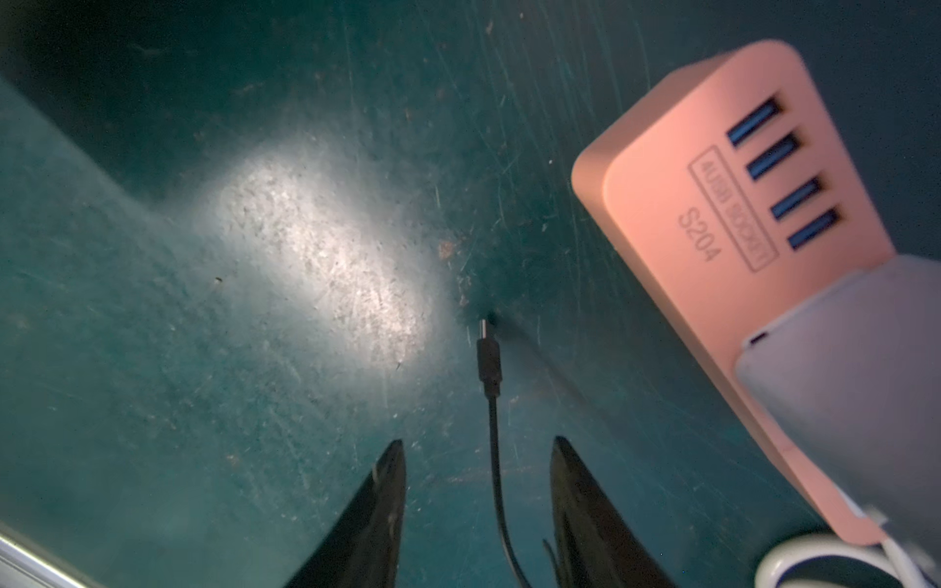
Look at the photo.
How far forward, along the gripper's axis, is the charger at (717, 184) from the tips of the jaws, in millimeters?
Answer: 21 millimeters
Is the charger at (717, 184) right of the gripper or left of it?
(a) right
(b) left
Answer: (a) right
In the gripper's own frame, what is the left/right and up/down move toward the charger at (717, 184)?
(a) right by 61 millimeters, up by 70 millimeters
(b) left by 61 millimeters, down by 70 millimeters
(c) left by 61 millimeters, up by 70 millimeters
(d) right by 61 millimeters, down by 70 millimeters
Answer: (a) right by 61 millimeters, up by 70 millimeters
